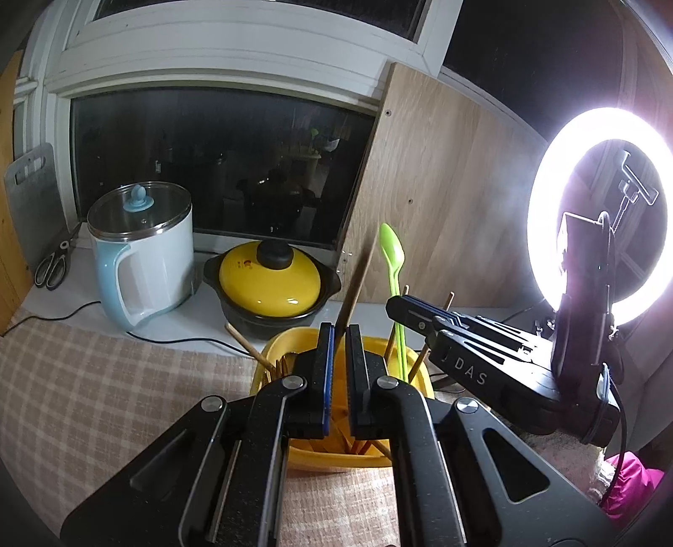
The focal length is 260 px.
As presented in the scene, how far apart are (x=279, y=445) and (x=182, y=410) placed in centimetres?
27.3

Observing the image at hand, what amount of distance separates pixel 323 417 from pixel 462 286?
1.766 feet

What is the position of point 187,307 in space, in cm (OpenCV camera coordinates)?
(-23.3, 6.4, 35.2)

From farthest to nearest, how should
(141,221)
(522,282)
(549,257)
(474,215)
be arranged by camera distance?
(522,282), (474,215), (141,221), (549,257)

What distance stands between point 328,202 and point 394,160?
0.172 m

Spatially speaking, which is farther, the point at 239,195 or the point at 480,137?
the point at 239,195

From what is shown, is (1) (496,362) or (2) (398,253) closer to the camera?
(1) (496,362)

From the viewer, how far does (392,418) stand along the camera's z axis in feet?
0.219

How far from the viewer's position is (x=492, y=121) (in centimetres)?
34.3

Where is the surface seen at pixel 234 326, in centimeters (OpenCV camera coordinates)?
(-14.8, 8.6, 34.5)

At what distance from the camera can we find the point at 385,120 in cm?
32.3

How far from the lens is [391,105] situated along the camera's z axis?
31.2 centimetres

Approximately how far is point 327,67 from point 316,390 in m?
0.380

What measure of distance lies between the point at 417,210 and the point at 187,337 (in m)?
0.405

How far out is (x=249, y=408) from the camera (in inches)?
2.74

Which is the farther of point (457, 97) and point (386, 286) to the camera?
point (386, 286)

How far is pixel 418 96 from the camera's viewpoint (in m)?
0.309

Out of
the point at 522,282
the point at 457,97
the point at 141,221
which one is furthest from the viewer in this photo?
the point at 522,282

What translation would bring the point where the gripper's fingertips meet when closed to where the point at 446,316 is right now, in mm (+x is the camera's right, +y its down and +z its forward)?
(76, 0, 35)

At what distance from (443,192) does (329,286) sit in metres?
0.246

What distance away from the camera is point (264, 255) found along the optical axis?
32.4cm

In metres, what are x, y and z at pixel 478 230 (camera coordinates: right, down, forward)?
(0.277, -0.071, 0.455)

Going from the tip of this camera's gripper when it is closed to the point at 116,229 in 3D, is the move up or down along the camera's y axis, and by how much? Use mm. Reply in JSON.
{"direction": "up", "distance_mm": 78}

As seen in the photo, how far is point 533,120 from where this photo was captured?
41.1 cm

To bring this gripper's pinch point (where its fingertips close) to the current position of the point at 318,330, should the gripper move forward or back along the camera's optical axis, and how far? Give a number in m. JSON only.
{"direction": "forward", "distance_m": 0.091}

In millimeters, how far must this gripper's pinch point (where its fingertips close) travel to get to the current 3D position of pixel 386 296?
374

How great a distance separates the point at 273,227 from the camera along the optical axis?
0.504m
